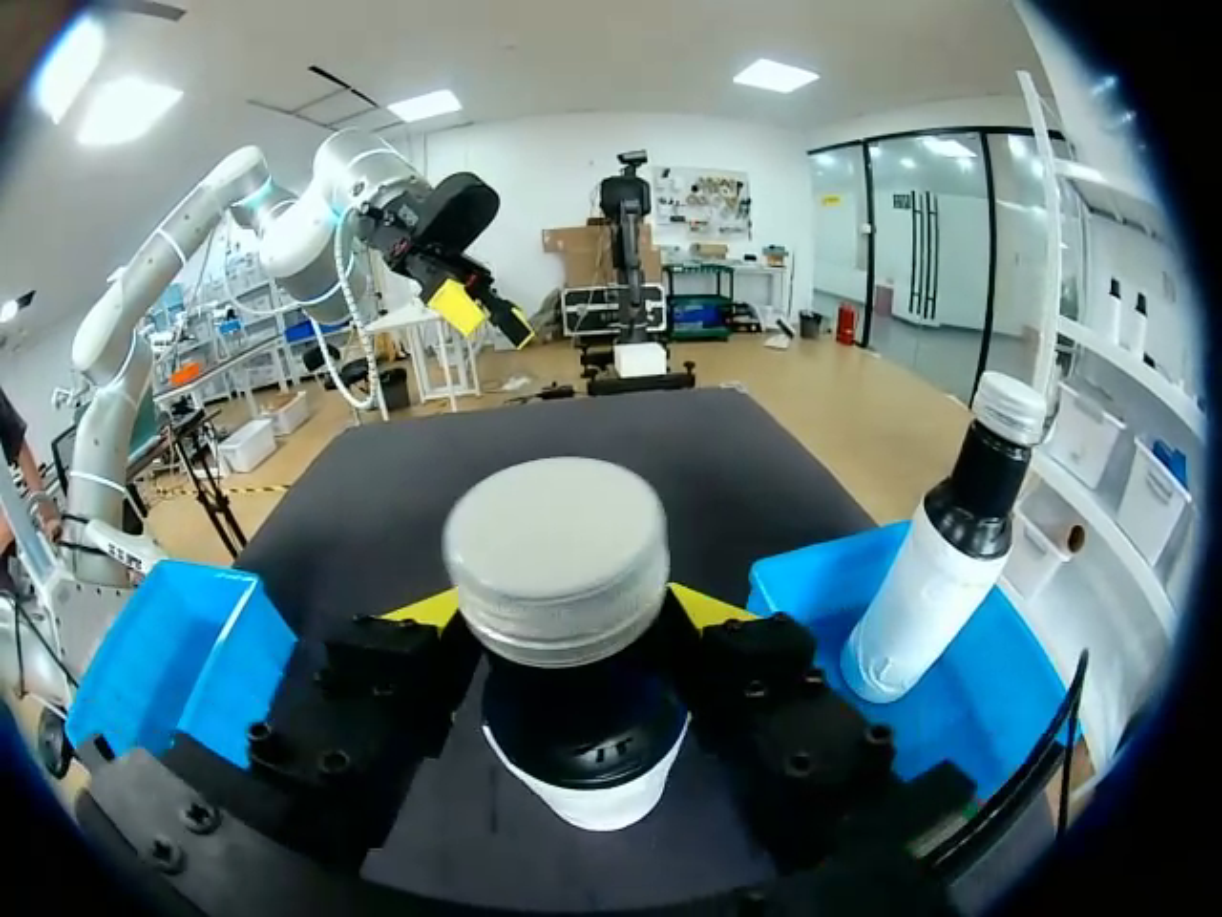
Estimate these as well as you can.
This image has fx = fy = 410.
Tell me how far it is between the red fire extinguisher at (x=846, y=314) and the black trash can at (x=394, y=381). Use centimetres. 430.8 centimeters
